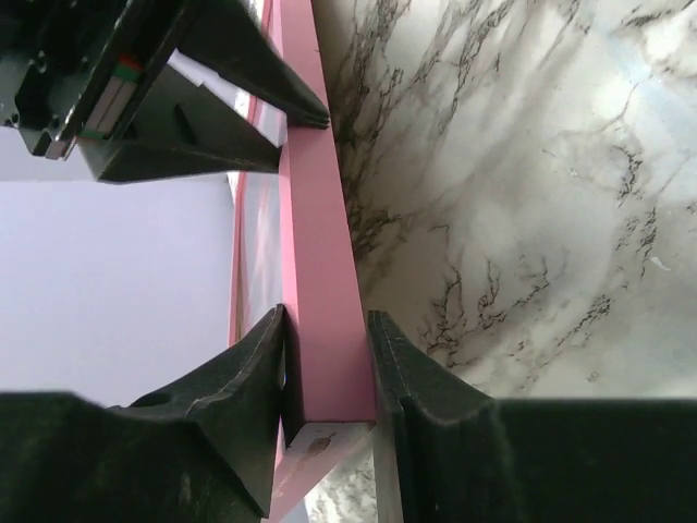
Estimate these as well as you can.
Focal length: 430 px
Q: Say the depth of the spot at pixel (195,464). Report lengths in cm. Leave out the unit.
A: 5.5
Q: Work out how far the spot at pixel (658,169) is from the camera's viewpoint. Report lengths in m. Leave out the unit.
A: 0.140
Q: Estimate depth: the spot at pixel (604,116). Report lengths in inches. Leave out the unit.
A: 6.1
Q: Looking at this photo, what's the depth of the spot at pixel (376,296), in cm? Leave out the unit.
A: 31.2
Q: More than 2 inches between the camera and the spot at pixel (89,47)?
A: Yes.
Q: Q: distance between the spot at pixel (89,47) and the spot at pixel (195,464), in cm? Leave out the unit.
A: 10.9
